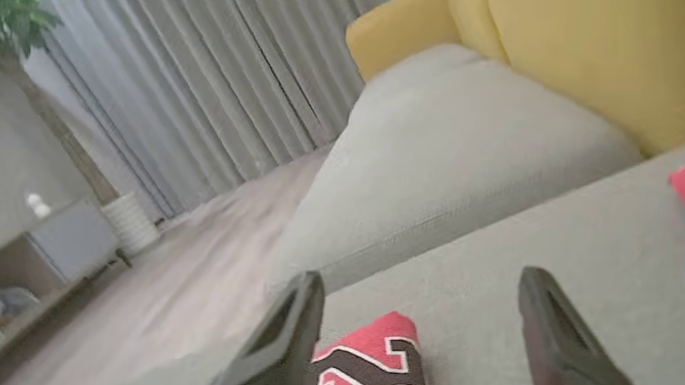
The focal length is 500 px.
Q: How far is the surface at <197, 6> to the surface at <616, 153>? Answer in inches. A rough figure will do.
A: 140 in
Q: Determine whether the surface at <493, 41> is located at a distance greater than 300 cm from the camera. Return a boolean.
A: false
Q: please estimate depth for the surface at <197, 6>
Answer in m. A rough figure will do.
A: 3.67 m
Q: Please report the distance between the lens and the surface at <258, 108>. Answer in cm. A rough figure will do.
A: 383 cm
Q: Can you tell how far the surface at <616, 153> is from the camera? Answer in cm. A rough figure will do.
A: 58 cm
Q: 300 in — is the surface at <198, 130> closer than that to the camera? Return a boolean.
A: true
